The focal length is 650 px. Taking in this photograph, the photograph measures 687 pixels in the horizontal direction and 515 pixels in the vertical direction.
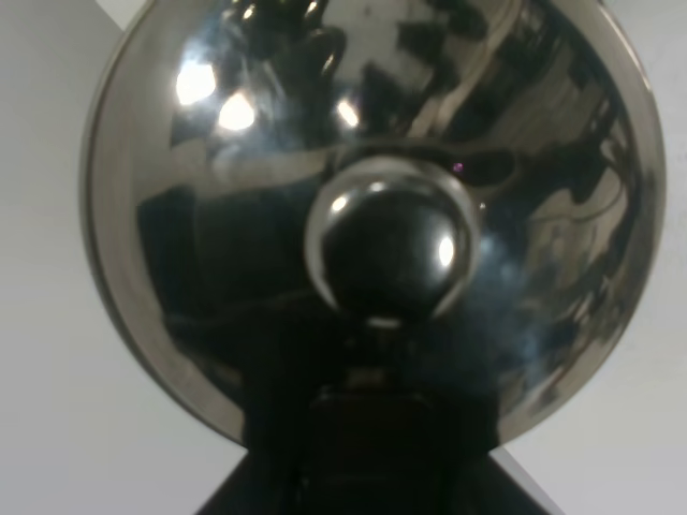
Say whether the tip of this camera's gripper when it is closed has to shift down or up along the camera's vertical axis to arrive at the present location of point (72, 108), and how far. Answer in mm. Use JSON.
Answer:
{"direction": "up", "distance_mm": 111}

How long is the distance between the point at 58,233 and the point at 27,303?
0.04 metres

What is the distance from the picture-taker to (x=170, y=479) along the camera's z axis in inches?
14.18

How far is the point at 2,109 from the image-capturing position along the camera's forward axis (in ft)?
1.08

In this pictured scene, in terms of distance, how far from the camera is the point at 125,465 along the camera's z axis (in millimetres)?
349

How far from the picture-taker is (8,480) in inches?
12.34

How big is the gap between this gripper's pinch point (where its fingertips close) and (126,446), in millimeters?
265

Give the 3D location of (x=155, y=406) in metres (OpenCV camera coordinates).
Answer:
(-0.106, 0.080, 0.358)

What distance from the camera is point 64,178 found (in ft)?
1.13

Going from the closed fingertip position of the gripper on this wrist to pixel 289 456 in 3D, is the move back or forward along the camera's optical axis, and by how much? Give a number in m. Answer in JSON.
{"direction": "back", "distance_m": 0.027}

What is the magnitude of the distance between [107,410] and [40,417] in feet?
0.11

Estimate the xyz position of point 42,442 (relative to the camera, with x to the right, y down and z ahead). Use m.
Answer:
(-0.151, 0.090, 0.325)

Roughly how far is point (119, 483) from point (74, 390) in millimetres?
56

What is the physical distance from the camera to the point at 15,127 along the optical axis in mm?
333

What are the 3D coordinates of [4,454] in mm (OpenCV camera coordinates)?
(-164, 93, 313)

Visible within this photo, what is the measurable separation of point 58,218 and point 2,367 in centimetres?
7.9

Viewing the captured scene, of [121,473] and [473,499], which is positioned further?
[121,473]

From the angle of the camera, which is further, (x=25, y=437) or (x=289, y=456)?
(x=25, y=437)

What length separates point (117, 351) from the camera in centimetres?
35.0

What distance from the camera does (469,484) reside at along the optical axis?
8.9 cm

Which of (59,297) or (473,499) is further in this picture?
(59,297)

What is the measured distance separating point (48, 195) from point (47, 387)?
3.86 inches

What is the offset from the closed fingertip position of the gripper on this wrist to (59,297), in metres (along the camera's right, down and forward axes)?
(-0.152, -0.011, 0.214)

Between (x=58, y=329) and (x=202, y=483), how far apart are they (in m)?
0.12

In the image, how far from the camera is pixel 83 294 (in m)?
0.34
